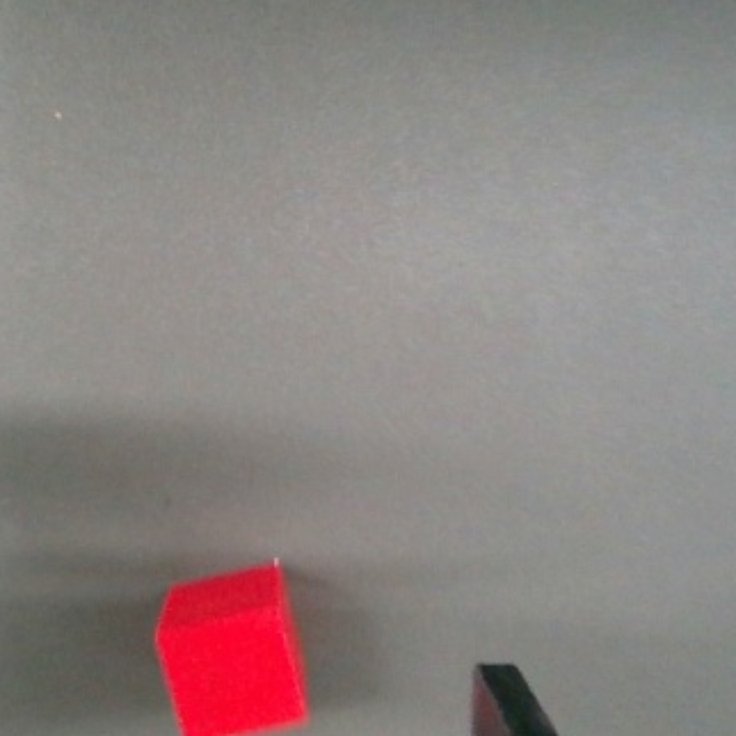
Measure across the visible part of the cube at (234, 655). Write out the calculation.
True size ≈ 3.6 cm
Edge pixels: (163, 672), (298, 640)
Size in the image = √((298 − 163)² + (672 − 640)²) = 139 px
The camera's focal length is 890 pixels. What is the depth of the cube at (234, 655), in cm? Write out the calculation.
Distance = focal length × true size / size in the image = 890 × 3.6 / 139 = 23.1 cm
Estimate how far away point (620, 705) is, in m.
0.270
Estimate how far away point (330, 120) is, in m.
0.251
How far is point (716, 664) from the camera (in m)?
0.269
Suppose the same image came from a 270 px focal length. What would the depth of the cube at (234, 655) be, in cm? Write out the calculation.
Distance = focal length × true size / size in the image = 270 × 3.6 / 139 = 7.0 cm
